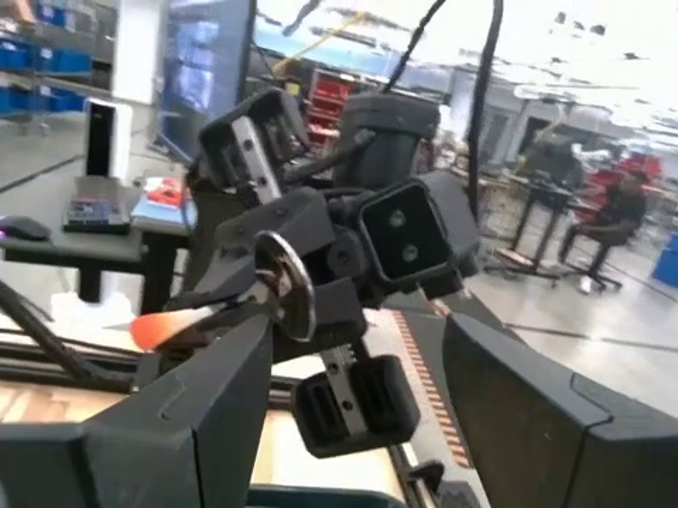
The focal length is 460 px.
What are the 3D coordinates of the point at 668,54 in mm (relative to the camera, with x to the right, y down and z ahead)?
(3469, -2107, 5008)

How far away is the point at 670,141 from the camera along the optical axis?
525.5cm

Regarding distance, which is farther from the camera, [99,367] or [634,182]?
[634,182]

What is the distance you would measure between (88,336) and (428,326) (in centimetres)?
302.8

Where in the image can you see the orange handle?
(163,328)

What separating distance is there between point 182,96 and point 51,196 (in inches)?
21.41

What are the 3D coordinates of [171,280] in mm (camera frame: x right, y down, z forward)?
(-462, 72, 1244)

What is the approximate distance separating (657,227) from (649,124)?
3.949ft

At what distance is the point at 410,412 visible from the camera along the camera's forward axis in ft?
0.715

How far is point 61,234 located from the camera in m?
1.197

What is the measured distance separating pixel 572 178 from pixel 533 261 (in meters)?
1.053

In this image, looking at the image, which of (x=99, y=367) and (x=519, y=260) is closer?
(x=99, y=367)

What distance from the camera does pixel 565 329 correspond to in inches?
165.62

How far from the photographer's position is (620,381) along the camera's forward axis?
3.481m

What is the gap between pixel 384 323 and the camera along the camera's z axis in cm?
348.2

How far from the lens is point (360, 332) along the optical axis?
0.207 m

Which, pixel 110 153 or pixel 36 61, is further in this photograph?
pixel 36 61

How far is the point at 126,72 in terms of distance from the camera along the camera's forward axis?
5138 mm
